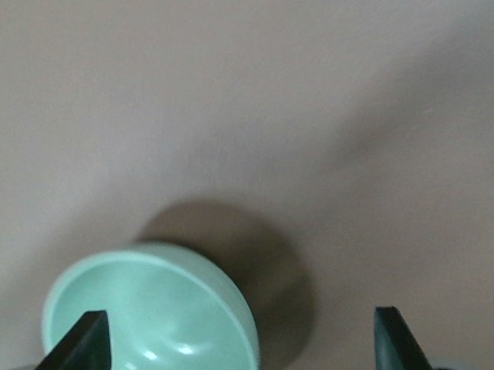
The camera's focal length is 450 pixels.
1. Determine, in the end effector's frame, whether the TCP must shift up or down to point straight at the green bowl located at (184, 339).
down
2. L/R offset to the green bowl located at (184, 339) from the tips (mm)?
46 mm to the left
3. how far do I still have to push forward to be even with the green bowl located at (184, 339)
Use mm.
approximately 121 mm
